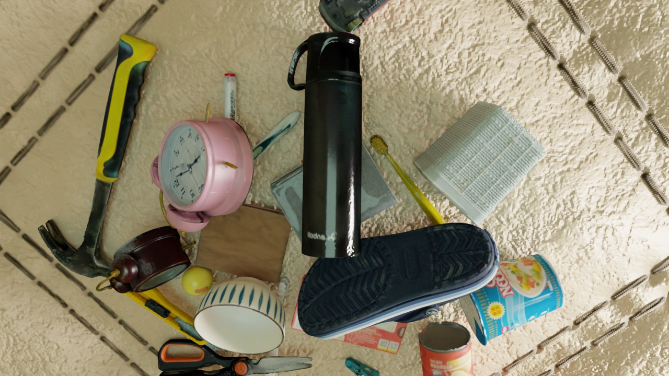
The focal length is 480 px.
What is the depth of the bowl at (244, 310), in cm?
62.7
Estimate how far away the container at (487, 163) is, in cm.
55.2
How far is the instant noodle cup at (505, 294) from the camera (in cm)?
60.1
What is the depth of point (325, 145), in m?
0.514
